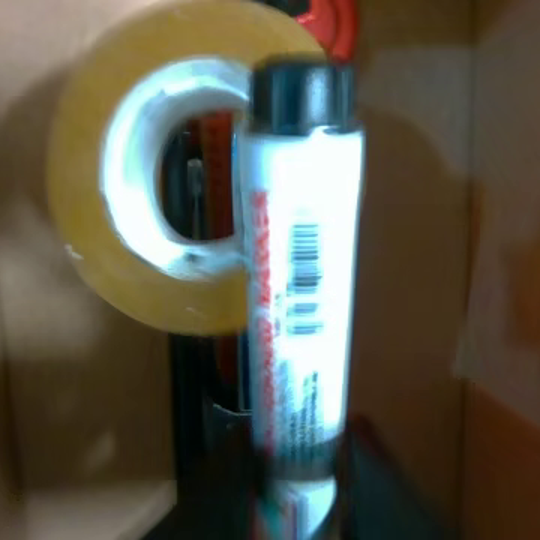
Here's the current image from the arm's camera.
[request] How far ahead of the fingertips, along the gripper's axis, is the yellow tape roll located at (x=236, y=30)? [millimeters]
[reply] 31 mm.
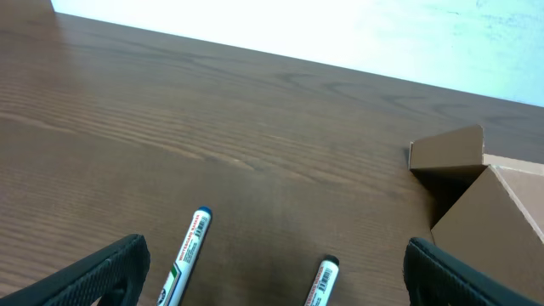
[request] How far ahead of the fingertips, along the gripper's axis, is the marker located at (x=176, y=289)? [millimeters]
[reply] 69 mm.
